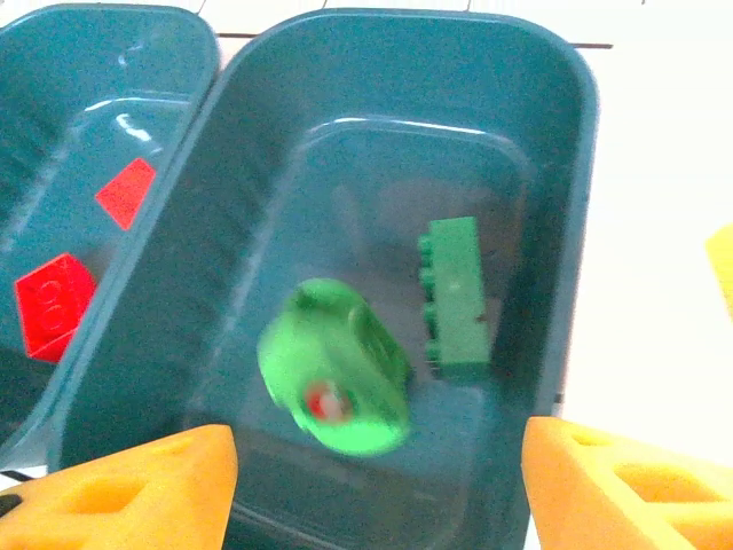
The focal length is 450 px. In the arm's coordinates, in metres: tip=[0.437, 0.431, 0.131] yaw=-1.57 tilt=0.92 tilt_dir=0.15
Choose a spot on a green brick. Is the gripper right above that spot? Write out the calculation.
Green brick: at (454, 300)
Spot straight below the gripper: (426, 469)
Error right in the image ≈ 0.018 m
Error up in the image ≈ 0.061 m
Image right, in the arm's axes = (cos(yaw), sin(yaw)) = (cos(-1.57), sin(-1.57)) = (0.001, -1.000)
Image up, in the arm's axes = (-sin(yaw), cos(yaw)) = (1.000, 0.001)
Move = error right × image right + error up × image up = 0.018 × (0.001, -1.000) + 0.061 × (1.000, 0.001) = (0.061, -0.018) m
Goal = tip + move = (0.437, 0.431) + (0.061, -0.018) = (0.498, 0.413) m
Length of the move = √(0.061² + (-0.018)²) = 0.064 m
Lined up (within 0.02 m)? 0.064 ≥ 0.02, so no
